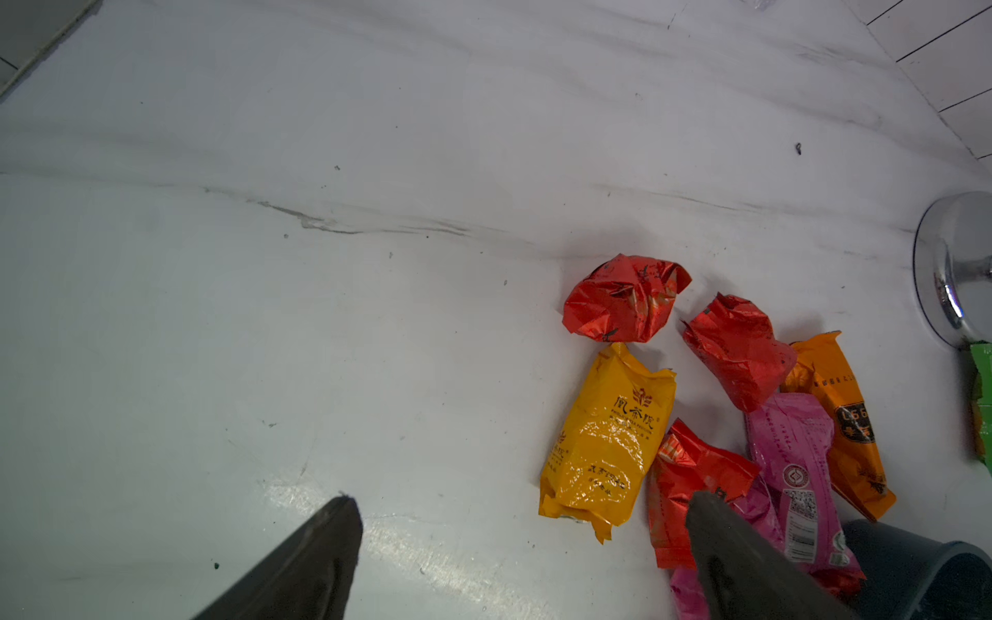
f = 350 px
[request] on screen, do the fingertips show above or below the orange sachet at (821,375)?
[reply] below
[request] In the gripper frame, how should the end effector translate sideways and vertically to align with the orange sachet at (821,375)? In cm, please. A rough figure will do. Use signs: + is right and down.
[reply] 24, 7
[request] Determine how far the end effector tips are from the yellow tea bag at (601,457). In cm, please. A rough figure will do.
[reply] 13
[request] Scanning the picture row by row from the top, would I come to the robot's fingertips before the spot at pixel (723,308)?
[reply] no
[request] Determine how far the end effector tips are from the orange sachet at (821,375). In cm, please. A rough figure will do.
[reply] 30
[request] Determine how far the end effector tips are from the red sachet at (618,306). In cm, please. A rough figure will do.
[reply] 14
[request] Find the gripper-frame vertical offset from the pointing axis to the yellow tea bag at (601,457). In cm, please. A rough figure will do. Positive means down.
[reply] 8
